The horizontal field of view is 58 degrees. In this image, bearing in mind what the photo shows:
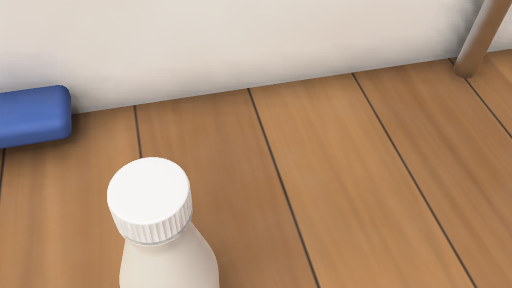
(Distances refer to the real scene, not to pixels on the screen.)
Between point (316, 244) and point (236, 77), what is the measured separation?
0.19m

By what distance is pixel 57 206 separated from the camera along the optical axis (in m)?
0.39

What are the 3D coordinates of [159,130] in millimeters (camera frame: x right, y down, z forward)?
(-94, -13, 451)

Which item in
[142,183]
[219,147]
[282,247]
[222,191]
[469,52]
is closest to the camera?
[142,183]

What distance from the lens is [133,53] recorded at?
42.4 centimetres

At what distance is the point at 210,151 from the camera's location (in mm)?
437

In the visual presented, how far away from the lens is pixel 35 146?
433 millimetres

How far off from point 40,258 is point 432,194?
1.093 ft

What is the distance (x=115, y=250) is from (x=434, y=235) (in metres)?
0.26

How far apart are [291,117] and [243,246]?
0.15 meters

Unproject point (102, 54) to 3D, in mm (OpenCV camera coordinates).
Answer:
(-138, -80, 416)

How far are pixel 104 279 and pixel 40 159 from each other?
0.458 feet

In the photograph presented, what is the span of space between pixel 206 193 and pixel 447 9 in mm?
313

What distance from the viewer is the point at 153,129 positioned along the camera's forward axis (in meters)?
0.45

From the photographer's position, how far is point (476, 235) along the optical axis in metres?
0.39

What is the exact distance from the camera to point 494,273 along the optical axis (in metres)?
0.37

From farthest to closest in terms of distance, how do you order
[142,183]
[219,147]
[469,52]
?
[469,52]
[219,147]
[142,183]

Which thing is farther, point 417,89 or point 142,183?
point 417,89

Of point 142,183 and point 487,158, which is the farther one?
point 487,158

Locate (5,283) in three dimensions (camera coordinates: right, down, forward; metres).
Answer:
(-0.188, 0.105, 0.348)

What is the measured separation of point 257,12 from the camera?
42.4 centimetres

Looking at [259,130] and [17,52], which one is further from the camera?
[259,130]

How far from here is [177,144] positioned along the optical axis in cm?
44.1
